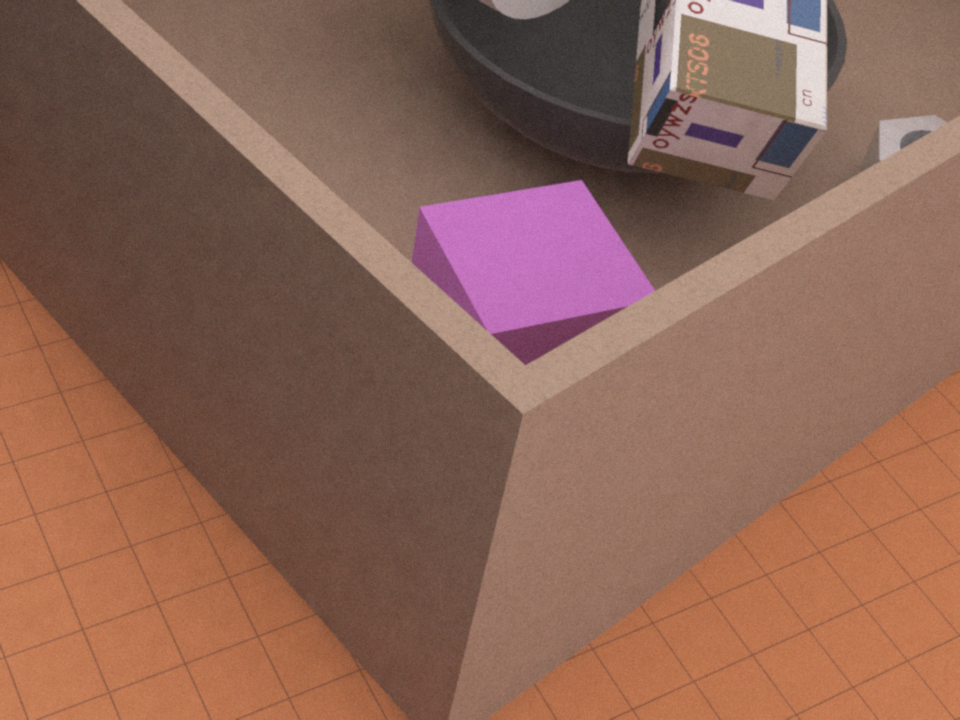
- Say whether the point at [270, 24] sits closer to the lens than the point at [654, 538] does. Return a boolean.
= false
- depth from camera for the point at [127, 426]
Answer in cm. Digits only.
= 38.3
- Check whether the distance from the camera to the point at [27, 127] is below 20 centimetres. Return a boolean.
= false
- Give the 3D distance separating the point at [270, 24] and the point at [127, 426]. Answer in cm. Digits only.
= 18.9
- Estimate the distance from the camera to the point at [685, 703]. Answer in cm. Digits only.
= 34.9
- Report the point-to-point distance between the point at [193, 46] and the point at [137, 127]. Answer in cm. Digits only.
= 19.6
